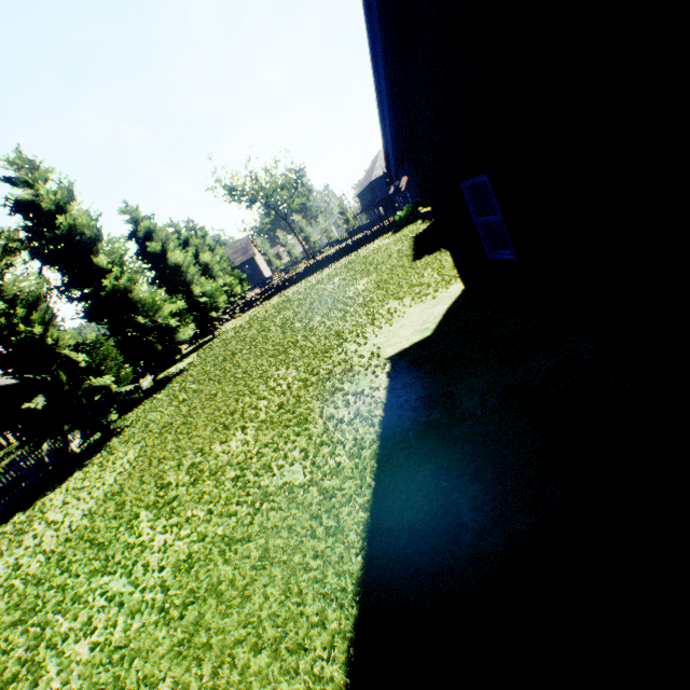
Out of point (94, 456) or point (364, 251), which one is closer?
point (94, 456)

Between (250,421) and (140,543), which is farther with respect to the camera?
(250,421)

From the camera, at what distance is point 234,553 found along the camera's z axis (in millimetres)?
4332

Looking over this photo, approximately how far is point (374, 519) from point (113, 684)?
311 cm

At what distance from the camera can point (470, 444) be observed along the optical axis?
13.1ft

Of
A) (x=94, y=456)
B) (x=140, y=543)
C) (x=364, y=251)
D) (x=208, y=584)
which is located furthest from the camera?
(x=364, y=251)

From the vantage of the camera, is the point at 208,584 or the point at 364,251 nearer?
the point at 208,584

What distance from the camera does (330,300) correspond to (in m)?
17.0

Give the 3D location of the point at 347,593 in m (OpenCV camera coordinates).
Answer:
(0.02, 2.24, 3.11)

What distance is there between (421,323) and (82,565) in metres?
8.02

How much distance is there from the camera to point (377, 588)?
3064mm

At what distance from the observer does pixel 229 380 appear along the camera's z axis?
12711mm

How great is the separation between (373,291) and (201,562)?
427 inches

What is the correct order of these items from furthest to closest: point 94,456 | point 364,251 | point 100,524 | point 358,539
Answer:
point 364,251 > point 94,456 > point 100,524 > point 358,539

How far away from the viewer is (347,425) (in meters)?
5.79

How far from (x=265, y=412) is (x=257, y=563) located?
4.28 meters

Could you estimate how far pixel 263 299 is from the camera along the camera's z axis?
111 feet

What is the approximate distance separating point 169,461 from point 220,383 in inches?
186

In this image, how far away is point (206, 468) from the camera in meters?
6.89

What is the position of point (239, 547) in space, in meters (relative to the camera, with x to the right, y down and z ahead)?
(-1.35, 2.59, 4.42)

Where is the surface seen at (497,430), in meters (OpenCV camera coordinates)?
(1.77, 0.99, 3.99)

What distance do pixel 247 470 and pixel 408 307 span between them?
20.2 feet

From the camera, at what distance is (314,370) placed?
29.4ft
